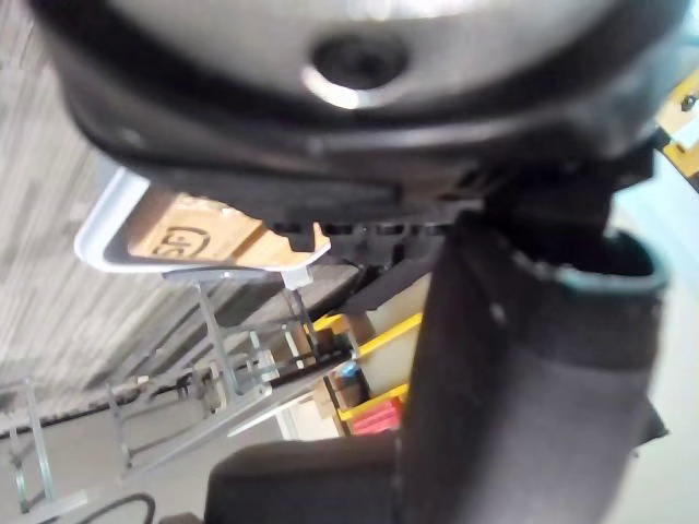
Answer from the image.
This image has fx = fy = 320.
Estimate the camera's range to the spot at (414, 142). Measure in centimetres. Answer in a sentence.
The z-distance from the camera to the spot at (414, 142) is 4 centimetres.
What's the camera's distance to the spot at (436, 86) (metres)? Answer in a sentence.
In this image, the depth of the spot at (436, 86) is roughly 0.04 metres.
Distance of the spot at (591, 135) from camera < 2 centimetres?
nope
